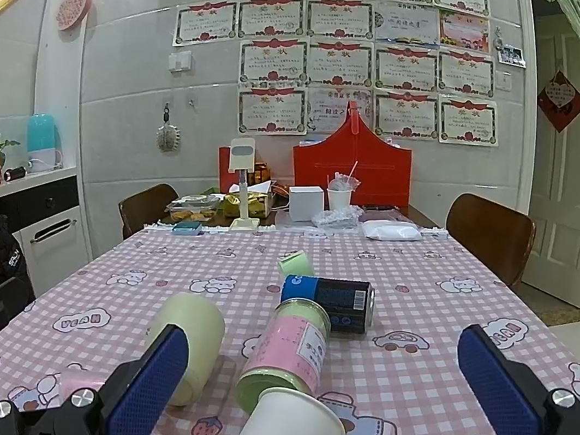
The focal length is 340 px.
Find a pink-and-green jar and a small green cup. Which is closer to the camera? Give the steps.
Pink-and-green jar: at (288, 353), depth ≈ 27.5 cm
Small green cup: at (296, 264), depth ≈ 52.0 cm
Depths: 27.5 < 52.0
Answer: pink-and-green jar
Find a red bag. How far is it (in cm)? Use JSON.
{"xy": [382, 173], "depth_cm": 114.9}
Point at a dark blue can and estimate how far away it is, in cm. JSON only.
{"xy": [329, 301], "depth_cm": 40.1}
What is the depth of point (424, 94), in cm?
125.8
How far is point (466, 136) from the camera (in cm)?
130.7
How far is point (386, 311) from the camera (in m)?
0.475
